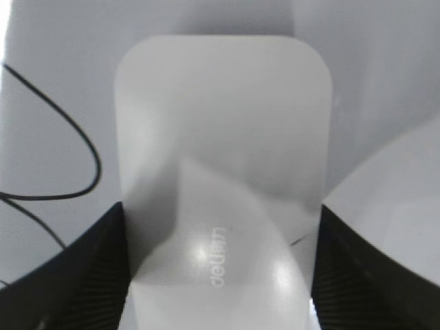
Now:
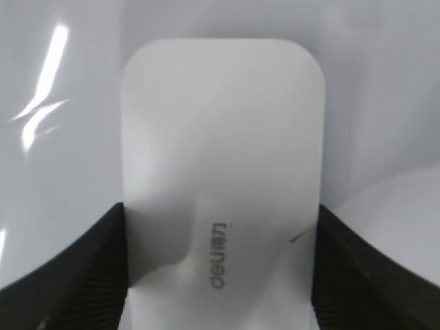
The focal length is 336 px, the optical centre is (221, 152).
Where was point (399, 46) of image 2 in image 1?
out of view
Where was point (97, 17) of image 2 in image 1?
out of view
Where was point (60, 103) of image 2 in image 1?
out of view
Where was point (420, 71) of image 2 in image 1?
out of view
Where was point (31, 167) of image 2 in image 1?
out of view
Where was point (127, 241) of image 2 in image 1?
on the gripper
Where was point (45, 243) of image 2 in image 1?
out of view
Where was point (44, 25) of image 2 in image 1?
out of view
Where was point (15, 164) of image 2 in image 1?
out of view
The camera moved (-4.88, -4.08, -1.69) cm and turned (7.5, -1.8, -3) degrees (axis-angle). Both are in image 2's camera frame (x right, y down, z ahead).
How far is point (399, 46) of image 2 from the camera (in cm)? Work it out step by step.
In image 1: out of view, so can't triangulate
Estimated depth ≈ 11.6 cm
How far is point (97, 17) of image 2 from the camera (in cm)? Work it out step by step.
In image 1: out of view, so can't triangulate
Estimated depth ≈ 12.1 cm
